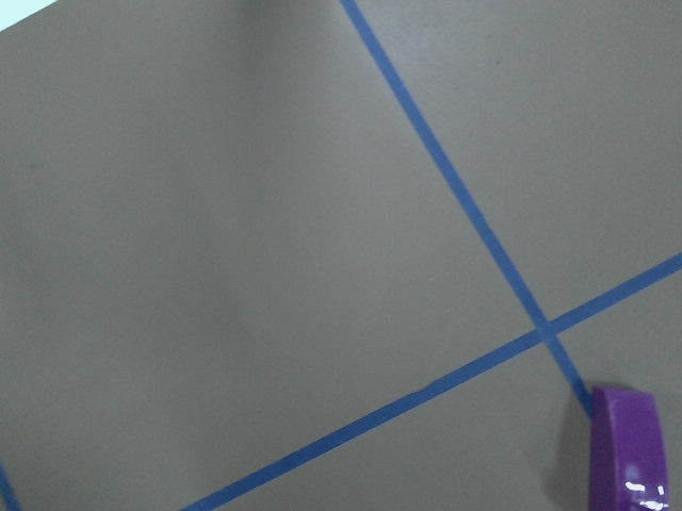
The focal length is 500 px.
[request] Could you estimate how far pixel (658, 68) is from the camera? No need to be exact.
[reply] 362 millimetres.
[request] How far does pixel (49, 346) lie from the point of view of this shot? No need to be exact.
[reply] 370 millimetres.
[request] Estimate the camera's range to pixel (275, 430). No need to be exact.
[reply] 352 millimetres.
[request] How far is pixel (124, 430) from me, looking through this camera? No need to be exact.
[reply] 359 millimetres.
[request] What's the camera depth reading for pixel (221, 306)? No need to be exact.
[reply] 365 millimetres.
[request] How far is pixel (221, 306) to pixel (514, 106)? No need to be exact.
[reply] 262 millimetres.
[request] depth of pixel (514, 106)
No need to be exact.
[reply] 367 millimetres.
